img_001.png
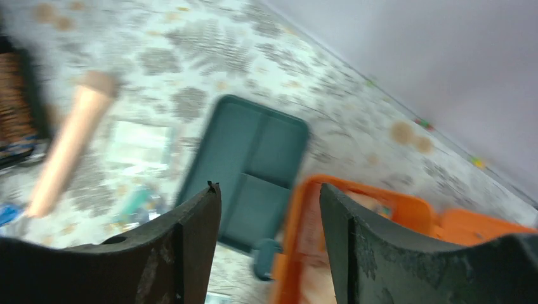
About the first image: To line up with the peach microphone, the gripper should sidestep left.
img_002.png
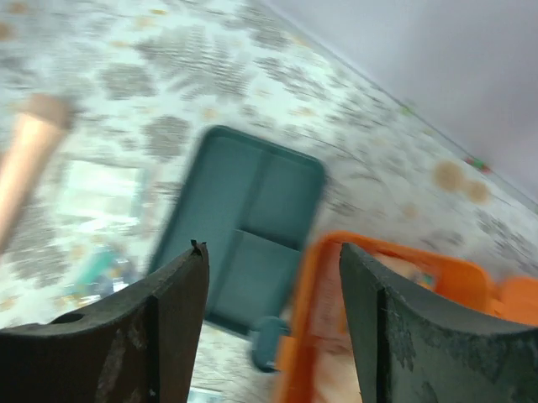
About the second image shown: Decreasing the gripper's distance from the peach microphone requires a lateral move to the left.
